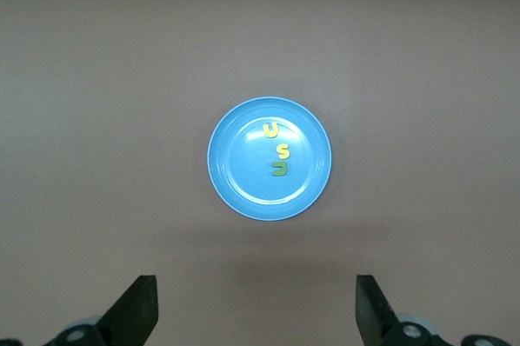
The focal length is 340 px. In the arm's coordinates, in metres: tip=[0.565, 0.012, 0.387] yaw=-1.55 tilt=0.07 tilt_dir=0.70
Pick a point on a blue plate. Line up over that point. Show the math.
Blue plate: at (270, 146)
Spot straight below the gripper: (284, 184)
Gap right in the picture: about -0.023 m
Gap up in the picture: about 0.063 m
Picture right, in the arm's axes = (cos(yaw), sin(yaw)) = (cos(-1.55), sin(-1.55)) = (0.021, -1.000)
Picture up, in the arm's axes = (-sin(yaw), cos(yaw)) = (1.000, 0.021)
Move = gap right * picture right + gap up * picture up = -0.023 * (0.021, -1.000) + 0.063 * (1.000, 0.021) = (0.063, 0.024) m
New position = tip + move = (0.565, 0.012) + (0.063, 0.024) = (0.628, 0.036) m
Distance to move = sqrt(0.063^2 + 0.024^2) = 0.067 m
Already lined up (within 0.02 m)? 0.067 >= 0.02, so no
